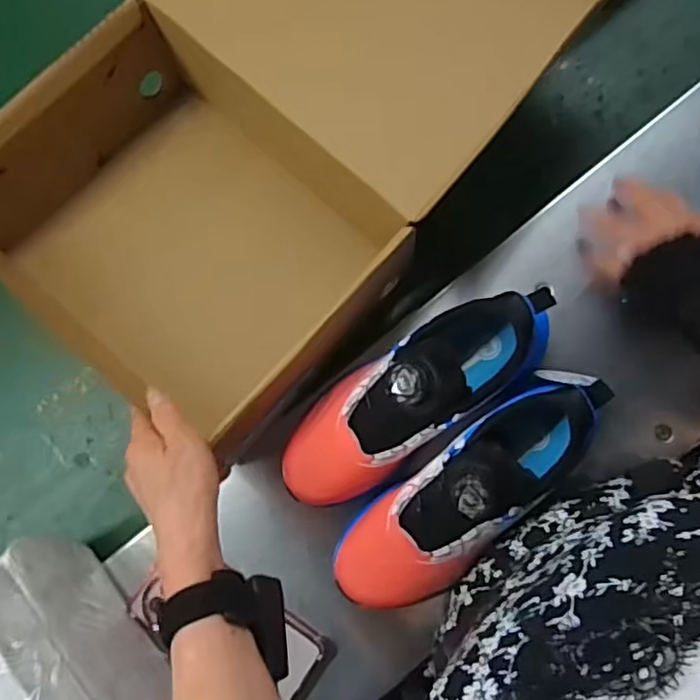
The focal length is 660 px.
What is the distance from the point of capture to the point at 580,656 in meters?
0.24

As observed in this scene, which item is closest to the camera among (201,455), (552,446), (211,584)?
(211,584)

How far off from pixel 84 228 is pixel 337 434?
12.74 inches

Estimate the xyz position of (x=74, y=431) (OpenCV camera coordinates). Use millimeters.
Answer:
(-256, 78, 647)

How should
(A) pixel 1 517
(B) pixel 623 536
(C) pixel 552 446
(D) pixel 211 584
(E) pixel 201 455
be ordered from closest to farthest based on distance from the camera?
1. (B) pixel 623 536
2. (D) pixel 211 584
3. (E) pixel 201 455
4. (C) pixel 552 446
5. (A) pixel 1 517

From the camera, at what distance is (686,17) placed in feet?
1.89

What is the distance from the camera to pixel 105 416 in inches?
25.36

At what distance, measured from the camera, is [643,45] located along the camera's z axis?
0.59 metres

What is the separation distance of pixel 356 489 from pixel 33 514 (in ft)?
1.09

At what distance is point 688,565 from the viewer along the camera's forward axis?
0.24 meters

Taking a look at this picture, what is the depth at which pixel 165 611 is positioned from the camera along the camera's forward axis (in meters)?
0.40

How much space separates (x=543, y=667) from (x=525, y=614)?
1.46 inches

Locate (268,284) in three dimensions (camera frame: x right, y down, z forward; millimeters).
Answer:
(-75, -61, 633)

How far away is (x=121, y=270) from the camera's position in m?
0.64

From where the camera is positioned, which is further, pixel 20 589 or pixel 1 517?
pixel 1 517

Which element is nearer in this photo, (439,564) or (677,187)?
(439,564)

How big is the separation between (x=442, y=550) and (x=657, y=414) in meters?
0.29

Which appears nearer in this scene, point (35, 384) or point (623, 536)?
point (623, 536)

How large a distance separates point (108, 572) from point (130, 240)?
304mm

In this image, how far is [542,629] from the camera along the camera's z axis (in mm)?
269

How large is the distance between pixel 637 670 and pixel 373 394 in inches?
11.45

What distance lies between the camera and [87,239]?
642mm

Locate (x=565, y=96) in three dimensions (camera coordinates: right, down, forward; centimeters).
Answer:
(20.0, -23.4, 59.4)
